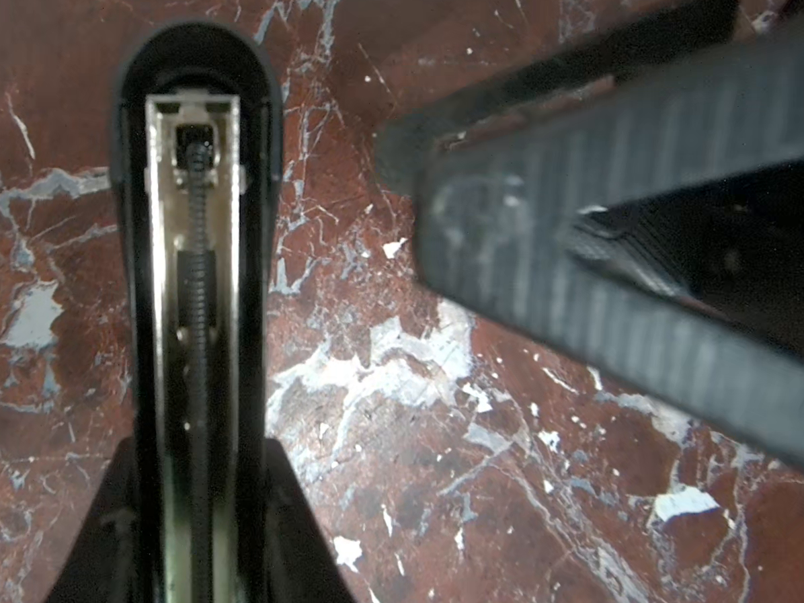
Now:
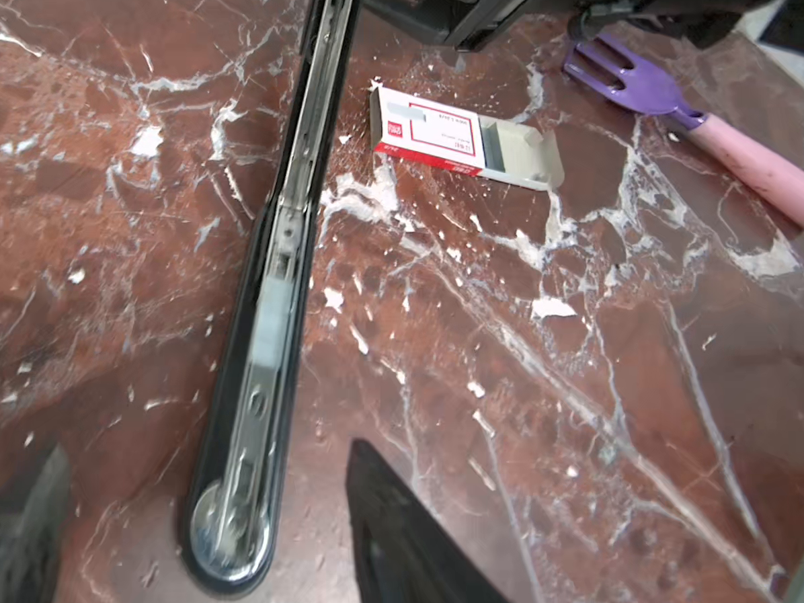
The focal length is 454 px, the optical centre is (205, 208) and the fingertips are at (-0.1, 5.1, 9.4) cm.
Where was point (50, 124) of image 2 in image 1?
out of view
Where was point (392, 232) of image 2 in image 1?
[454, 419]
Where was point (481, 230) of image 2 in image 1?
[600, 389]
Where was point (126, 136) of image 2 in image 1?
out of view
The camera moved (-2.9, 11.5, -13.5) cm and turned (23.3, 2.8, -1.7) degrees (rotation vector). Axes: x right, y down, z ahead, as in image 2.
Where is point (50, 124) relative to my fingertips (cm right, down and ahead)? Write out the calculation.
Same point in image 1: out of view, so can't triangulate
Estimated depth ≈ 24.0 cm
Right of the camera ≈ -8.2 cm
Down from the camera ≈ -4.1 cm
Offset = (right, down, depth) − fingertips = (-8.2, -4.1, 24.0) − (-0.1, 5.1, 9.4) = (-8.1, -9.2, 14.6) cm
If I closed now, would that point be between the fingertips? no
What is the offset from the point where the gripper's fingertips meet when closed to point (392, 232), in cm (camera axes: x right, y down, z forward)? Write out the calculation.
Same point in image 1: (454, 419)
Lens distortion: small
With the camera's turn undone = (454, 419) rotated by (-23.3, -2.8, 1.7) degrees = (496, 714)
Disparity in y = 714 − 232 = 482 px
Pixels from centre = 714 − 208 = 506 px
Depth = (focal length × move down − pixels from centre × move ahead) / disparity = (454 × 11.5 − 506 × (-13.5)) / 482 = (5221 − (-6831)) / 482 = 12052 / 482 = 25.0 cm
Right of the camera = (x − centre x) × depth / focal length = (392 − 205) × 25.0 / 454 = 10.3 cm
Down from the camera = (y − centre y) × depth / focal length = (232 − 208) × 25.0 / 454 = 1.3 cm
Offset = (right, down, depth) − fingertips = (10.3, 1.3, 25.0) − (-0.1, 5.1, 9.4) = (10.4, -3.8, 15.6) cm
If I closed now, would that point be between the fingertips? no
